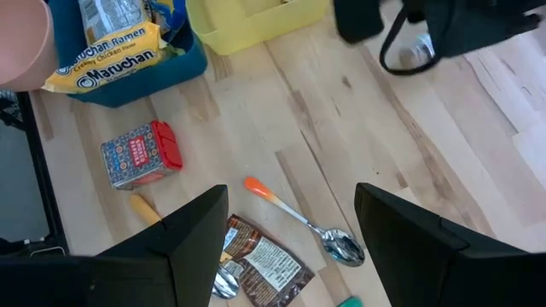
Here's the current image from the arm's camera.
The distance between the lens and the brown packet is 13.2 inches.
Seen from the gripper's frame, the fingertips reach the orange-handled spoon at x=339, y=244 by moving 2.7 inches to the right, 6.2 inches down and 6.5 inches forward.
To line the gripper up with the brown packet, it should move 0.3 inches to the left and 8.0 inches down.
